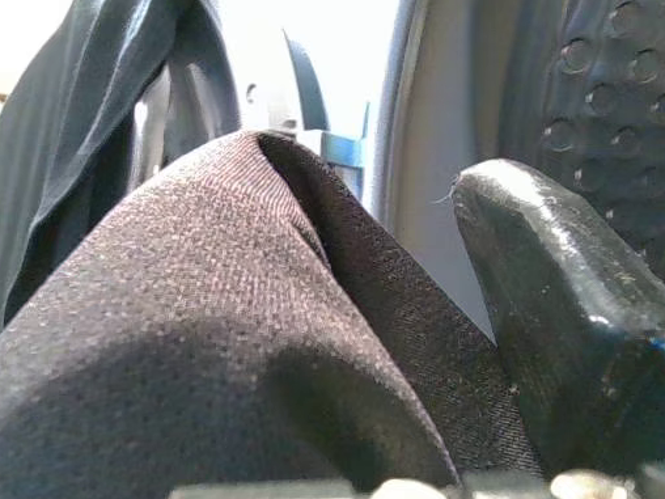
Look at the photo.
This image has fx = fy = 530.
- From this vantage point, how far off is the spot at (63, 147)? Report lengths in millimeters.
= 298
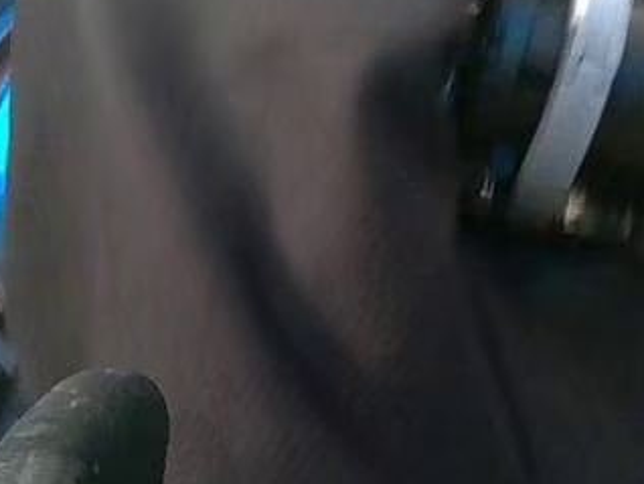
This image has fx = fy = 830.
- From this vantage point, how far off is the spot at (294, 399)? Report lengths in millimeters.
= 115
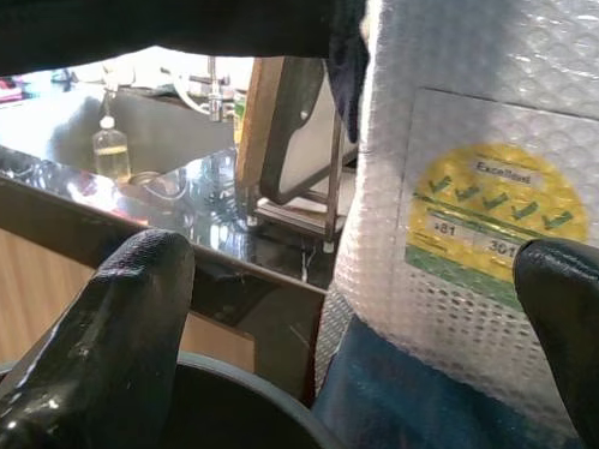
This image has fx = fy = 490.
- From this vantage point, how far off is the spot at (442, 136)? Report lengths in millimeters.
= 226
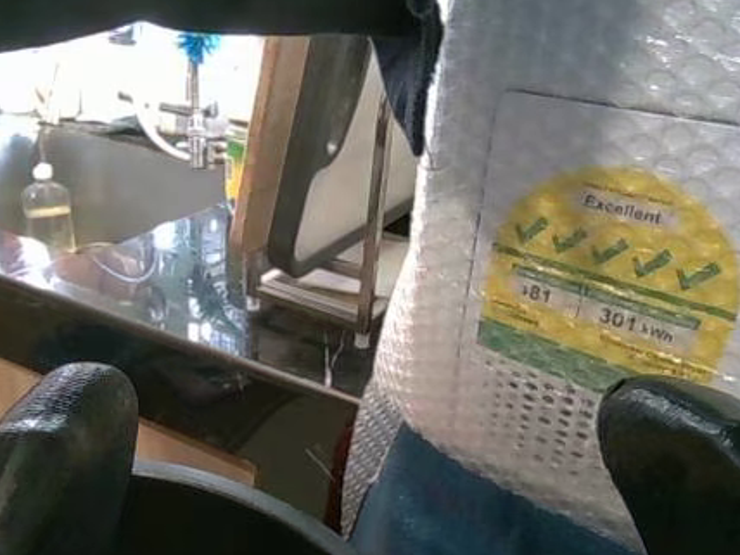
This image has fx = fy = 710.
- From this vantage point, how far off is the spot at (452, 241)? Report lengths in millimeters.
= 277
